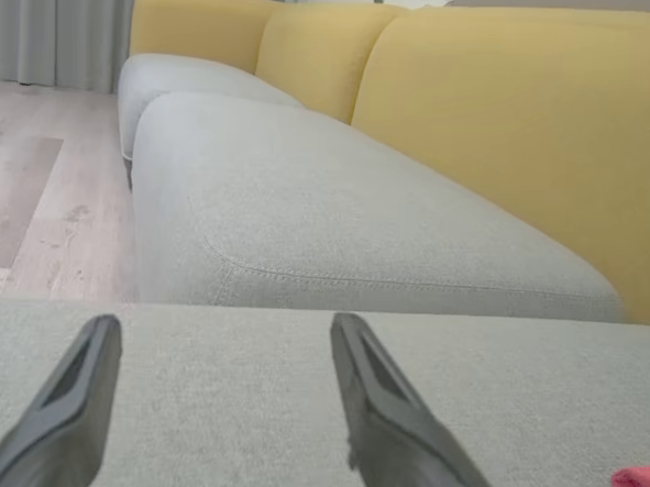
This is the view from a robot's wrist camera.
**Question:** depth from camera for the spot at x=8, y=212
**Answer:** ~1.29 metres

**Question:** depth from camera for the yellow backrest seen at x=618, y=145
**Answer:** ~0.84 metres

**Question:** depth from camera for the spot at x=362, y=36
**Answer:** ~1.67 metres

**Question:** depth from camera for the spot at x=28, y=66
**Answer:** ~3.07 metres

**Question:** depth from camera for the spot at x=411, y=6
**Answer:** ~2.05 metres

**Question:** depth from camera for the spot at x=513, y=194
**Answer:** ~1.01 metres

